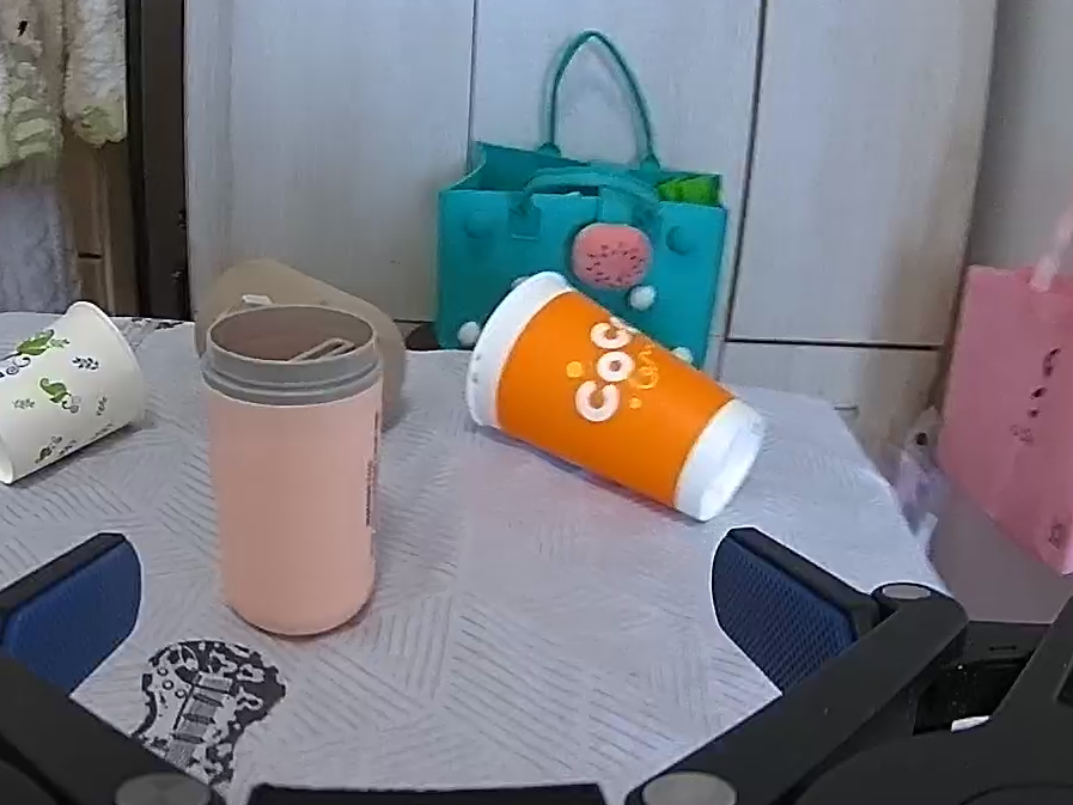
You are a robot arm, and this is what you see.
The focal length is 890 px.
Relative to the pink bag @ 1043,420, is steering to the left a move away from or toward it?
away from
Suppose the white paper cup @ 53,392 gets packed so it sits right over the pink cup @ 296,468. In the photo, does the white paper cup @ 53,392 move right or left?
right
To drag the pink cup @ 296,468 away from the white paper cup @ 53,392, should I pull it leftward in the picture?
no
